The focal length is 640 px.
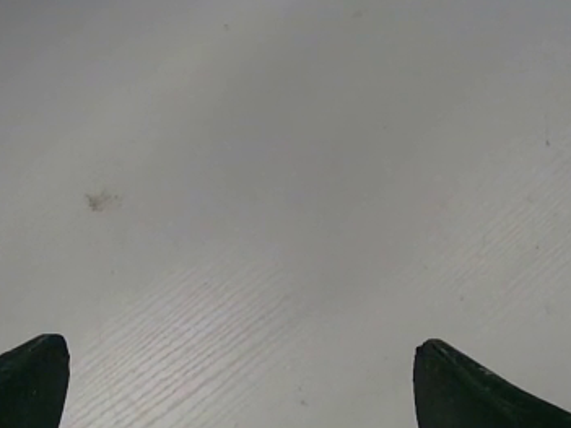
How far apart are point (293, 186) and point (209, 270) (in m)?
0.07

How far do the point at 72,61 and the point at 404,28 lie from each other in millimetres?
219

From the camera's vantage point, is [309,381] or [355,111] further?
[355,111]

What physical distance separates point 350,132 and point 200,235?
0.360ft

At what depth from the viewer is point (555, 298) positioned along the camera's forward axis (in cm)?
35.0

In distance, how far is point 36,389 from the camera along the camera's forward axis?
0.13 m

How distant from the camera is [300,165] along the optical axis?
0.39 m

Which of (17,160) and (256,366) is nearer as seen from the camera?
(256,366)

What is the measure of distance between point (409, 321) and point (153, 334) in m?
0.15

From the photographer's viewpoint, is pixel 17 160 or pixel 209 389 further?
pixel 17 160

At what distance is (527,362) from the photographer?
341 mm

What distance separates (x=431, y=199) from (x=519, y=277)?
0.07 metres

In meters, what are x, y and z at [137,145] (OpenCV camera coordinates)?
(-0.094, -0.043, 0.408)

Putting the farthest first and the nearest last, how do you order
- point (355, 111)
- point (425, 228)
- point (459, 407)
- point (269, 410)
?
point (355, 111), point (425, 228), point (269, 410), point (459, 407)

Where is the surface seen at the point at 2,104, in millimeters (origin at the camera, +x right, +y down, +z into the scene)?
(-191, -73, 430)

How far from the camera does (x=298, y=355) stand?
356 mm

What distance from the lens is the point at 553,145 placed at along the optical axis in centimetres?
37.7

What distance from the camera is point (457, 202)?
373 mm

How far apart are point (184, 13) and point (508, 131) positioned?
22.1cm

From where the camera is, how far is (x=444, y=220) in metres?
0.37

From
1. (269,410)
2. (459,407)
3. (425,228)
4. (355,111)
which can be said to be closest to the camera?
(459,407)

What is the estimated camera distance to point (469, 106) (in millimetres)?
390

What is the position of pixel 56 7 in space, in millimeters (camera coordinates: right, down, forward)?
(-159, -143, 449)
